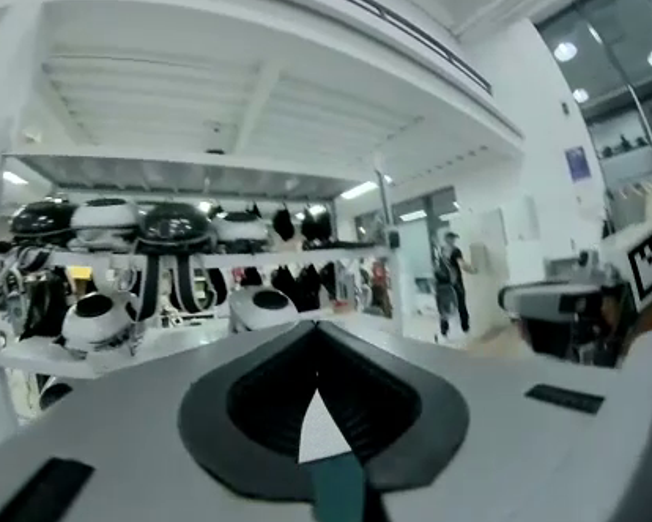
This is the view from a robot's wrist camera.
depth of pixel (372,133)	8 ft.
pixel (137,320) camera depth	2 ft.
camera distance pixel (471,219) minus pixel (139,51)	8 ft.
pixel (492,48) distance from viewpoint	8 ft.
pixel (533,137) depth value	8 ft.
pixel (471,219) / pixel (372,133) distance	7 ft.
